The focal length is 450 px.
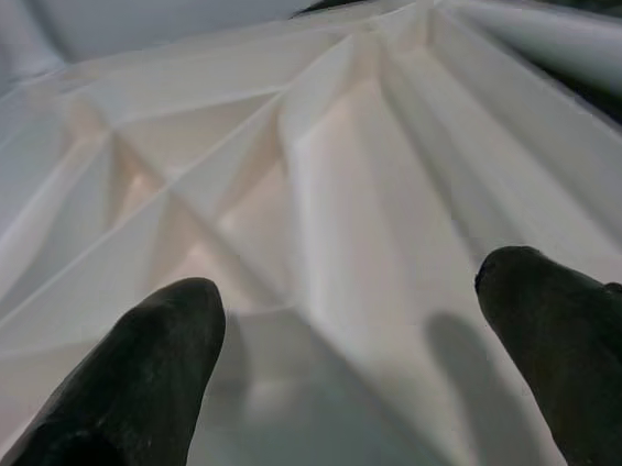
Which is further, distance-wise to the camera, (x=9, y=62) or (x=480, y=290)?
(x=9, y=62)

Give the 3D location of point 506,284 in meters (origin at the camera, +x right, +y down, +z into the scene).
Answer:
(0.042, 0.011, 0.094)

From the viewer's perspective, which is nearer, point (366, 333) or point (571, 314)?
point (571, 314)

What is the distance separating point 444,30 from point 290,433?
0.228 m

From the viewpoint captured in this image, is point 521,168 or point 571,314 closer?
point 571,314

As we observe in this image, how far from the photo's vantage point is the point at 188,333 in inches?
3.24

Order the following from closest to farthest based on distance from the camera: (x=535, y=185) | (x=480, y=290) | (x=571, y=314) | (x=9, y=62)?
(x=571, y=314) < (x=480, y=290) < (x=535, y=185) < (x=9, y=62)

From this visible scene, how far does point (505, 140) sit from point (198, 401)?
163 millimetres

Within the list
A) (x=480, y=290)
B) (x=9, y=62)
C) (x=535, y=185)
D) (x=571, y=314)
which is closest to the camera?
(x=571, y=314)

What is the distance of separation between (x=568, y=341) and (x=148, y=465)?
0.067 m

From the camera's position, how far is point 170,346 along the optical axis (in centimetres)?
7.4

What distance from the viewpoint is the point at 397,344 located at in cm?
13.8

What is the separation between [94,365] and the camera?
6.5cm

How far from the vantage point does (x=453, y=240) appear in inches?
6.44

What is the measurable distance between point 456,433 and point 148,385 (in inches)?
3.25

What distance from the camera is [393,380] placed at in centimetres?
12.9

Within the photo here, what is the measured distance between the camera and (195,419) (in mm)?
84

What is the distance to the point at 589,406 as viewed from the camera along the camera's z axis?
0.065 metres

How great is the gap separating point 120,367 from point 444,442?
8.5cm

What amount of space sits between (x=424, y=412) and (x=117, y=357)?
8.5cm

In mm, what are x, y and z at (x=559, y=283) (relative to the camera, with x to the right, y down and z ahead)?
(45, 9, 80)

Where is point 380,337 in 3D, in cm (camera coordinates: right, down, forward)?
(2.2, 3.4, 14.2)

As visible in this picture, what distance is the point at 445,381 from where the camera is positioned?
124 mm
